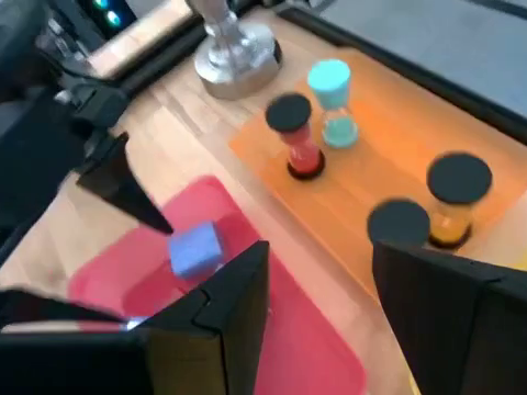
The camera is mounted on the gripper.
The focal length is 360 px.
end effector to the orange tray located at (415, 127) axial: 32.9cm.
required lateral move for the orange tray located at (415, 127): Right.
